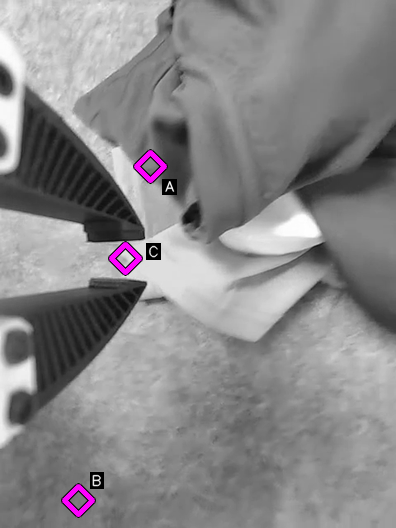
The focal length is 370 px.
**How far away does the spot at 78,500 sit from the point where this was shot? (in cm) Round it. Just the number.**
21

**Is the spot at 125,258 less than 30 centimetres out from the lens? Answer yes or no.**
yes

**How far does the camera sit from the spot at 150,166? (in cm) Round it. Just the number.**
21

